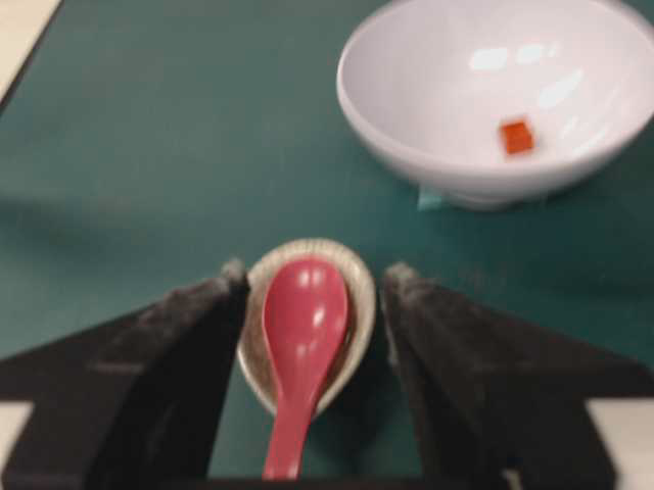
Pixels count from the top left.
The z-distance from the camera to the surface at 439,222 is 35.5 centimeters.
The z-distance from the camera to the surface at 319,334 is 29.9 centimeters.
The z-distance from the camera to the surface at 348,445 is 28.0 centimeters.
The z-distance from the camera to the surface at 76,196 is 40.6 centimeters.
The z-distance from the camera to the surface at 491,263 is 33.3 centimeters.
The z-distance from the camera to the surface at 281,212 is 37.5 centimeters.
